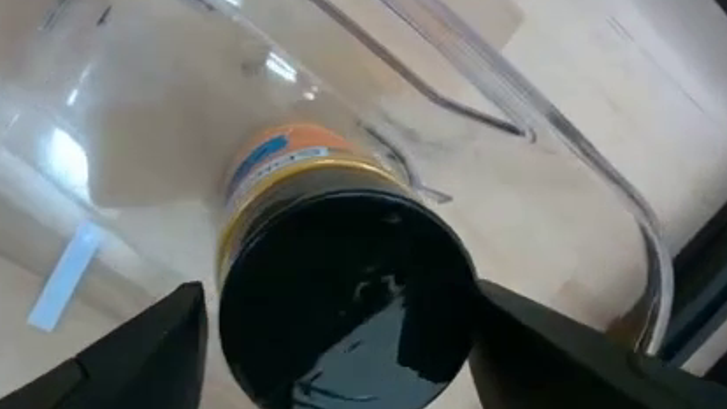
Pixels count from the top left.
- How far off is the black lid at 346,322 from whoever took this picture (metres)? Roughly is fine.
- 0.10 m
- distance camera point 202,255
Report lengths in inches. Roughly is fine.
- 8 in
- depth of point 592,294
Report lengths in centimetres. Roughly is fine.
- 24 cm
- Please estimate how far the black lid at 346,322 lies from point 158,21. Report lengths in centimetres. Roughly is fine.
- 13 cm
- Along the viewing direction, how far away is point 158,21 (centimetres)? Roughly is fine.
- 18 cm
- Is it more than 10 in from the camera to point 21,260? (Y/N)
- N
